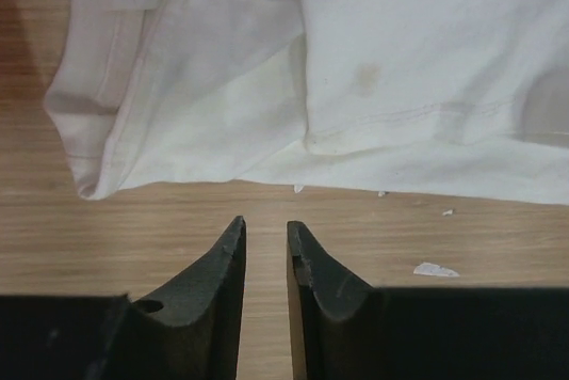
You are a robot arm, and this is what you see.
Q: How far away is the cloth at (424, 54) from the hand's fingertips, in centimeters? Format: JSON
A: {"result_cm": 10}
